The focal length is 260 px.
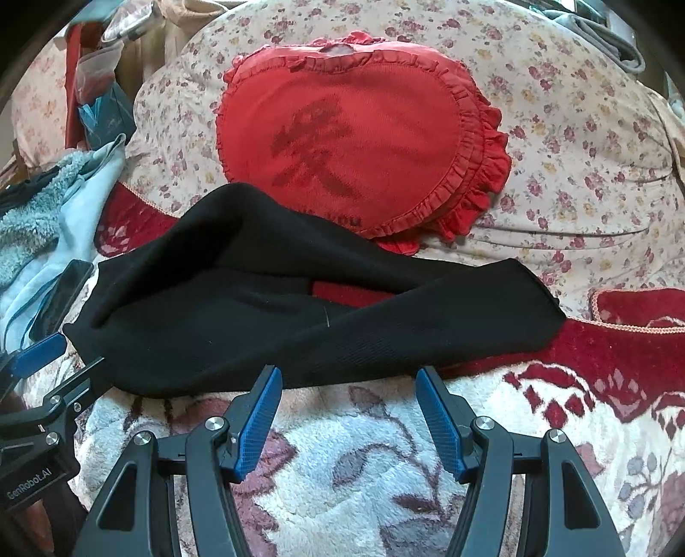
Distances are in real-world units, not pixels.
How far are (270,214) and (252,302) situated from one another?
8.0 cm

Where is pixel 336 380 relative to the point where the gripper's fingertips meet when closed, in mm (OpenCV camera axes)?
(-6, 13, 39)

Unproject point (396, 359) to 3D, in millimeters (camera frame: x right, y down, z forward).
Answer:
(34, 37, 171)

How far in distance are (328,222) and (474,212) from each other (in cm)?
20.6

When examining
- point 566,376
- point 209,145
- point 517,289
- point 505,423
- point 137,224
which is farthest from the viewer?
point 209,145

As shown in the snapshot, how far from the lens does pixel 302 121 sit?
10.07 inches

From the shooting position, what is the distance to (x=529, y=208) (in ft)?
1.02

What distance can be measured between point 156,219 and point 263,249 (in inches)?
12.22

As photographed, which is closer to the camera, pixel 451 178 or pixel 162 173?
pixel 451 178

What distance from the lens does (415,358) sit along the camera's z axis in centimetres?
17.3

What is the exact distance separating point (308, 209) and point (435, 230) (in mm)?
178

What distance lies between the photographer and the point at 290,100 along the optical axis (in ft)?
0.80

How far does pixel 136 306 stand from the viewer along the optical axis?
0.19m

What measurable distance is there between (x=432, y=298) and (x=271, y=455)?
166 mm

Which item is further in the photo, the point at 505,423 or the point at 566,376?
the point at 566,376

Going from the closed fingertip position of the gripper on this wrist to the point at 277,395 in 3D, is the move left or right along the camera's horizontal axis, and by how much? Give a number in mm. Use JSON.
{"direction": "left", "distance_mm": 31}

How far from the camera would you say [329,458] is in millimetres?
147

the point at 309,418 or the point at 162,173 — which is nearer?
the point at 309,418

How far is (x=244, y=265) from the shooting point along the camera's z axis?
24.3 centimetres

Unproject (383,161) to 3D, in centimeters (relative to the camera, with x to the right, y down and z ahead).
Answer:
(4.4, -16.1, 26.6)

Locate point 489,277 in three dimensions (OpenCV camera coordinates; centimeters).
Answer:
(14.8, -2.7, 24.1)

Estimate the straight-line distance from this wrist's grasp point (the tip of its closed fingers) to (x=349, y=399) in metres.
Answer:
0.06

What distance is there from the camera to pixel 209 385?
5.97 inches

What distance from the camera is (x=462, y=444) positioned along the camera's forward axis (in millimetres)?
67

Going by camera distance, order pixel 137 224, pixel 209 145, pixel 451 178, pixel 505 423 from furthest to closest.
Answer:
1. pixel 209 145
2. pixel 137 224
3. pixel 451 178
4. pixel 505 423

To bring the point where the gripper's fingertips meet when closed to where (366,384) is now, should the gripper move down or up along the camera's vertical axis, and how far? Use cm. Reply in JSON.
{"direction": "down", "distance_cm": 2.1}

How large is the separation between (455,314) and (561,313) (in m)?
0.16
